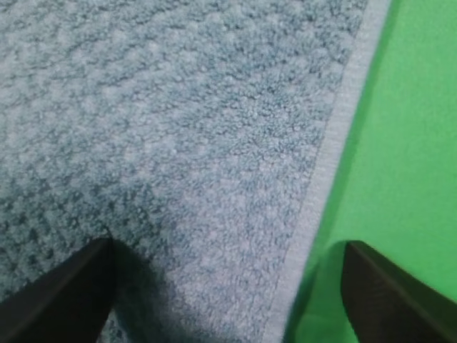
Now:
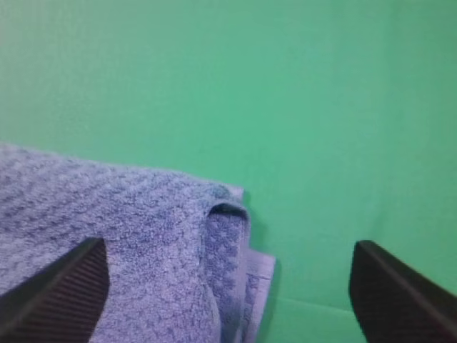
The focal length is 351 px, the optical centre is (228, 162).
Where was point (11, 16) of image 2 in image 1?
out of view
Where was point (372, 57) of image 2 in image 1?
out of view
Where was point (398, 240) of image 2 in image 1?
out of view
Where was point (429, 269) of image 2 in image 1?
out of view
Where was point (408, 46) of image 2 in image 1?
out of view
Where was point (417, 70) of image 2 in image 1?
out of view
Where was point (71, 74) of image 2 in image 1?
out of view
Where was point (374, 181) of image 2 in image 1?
out of view
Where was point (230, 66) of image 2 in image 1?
out of view
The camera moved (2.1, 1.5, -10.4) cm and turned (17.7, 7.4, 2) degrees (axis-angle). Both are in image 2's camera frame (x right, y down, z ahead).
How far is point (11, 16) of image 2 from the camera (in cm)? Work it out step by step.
Same point in image 1: out of view, so can't triangulate
Depth by eye: about 22.3 cm
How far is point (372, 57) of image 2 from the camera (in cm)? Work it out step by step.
Same point in image 1: out of view, so can't triangulate
Depth by eye: about 24.1 cm
